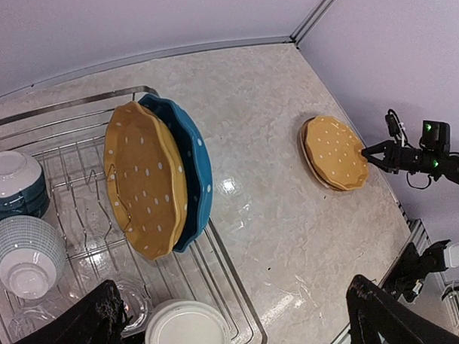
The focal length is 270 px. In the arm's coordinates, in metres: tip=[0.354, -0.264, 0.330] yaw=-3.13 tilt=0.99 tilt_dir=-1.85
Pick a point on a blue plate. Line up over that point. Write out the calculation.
Blue plate: at (188, 137)
Where the gripper would land: (148, 288)
Error right in the image ~ 0.006 m
Error up in the image ~ 0.144 m
Image right, in the arm's axes = (cos(yaw), sin(yaw)) = (cos(-3.13), sin(-3.13)) = (-1.000, -0.012)
Image up, in the arm's axes = (-sin(yaw), cos(yaw)) = (0.012, -1.000)
Move = error right * image right + error up * image up = 0.006 * (-1.000, -0.012) + 0.144 * (0.012, -1.000) = (-0.004, -0.144) m
New position = tip + move = (0.354, -0.264) + (-0.004, -0.144) = (0.350, -0.408) m
Length of the move = sqrt((-0.004)**2 + (-0.144)**2) = 0.144 m
Already lined up (within 0.02 m)? 0.144 >= 0.02, so no
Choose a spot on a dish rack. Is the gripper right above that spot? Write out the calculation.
Dish rack: at (62, 133)
Where the gripper would land: (148, 288)
Error right in the image ~ -0.179 m
Error up in the image ~ 0.231 m
Image right, in the arm's axes = (cos(yaw), sin(yaw)) = (cos(-3.13), sin(-3.13)) = (-1.000, -0.012)
Image up, in the arm's axes = (-sin(yaw), cos(yaw)) = (0.012, -1.000)
Move = error right * image right + error up * image up = -0.179 * (-1.000, -0.012) + 0.231 * (0.012, -1.000) = (0.182, -0.229) m
New position = tip + move = (0.354, -0.264) + (0.182, -0.229) = (0.536, -0.493) m
Length of the move = sqrt(0.182**2 + (-0.229)**2) = 0.293 m
Lined up (within 0.02 m)? 0.293 >= 0.02, so no
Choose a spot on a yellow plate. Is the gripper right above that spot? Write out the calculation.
Yellow plate: at (144, 172)
Where the gripper would land: (148, 288)
Error right in the image ~ -0.027 m
Error up in the image ~ 0.134 m
Image right, in the arm's axes = (cos(yaw), sin(yaw)) = (cos(-3.13), sin(-3.13)) = (-1.000, -0.012)
Image up, in the arm's axes = (-sin(yaw), cos(yaw)) = (0.012, -1.000)
Move = error right * image right + error up * image up = -0.027 * (-1.000, -0.012) + 0.134 * (0.012, -1.000) = (0.029, -0.134) m
New position = tip + move = (0.354, -0.264) + (0.029, -0.134) = (0.383, -0.398) m
Length of the move = sqrt(0.029**2 + (-0.134)**2) = 0.137 m
Lined up (within 0.02 m)? 0.137 >= 0.02, so no
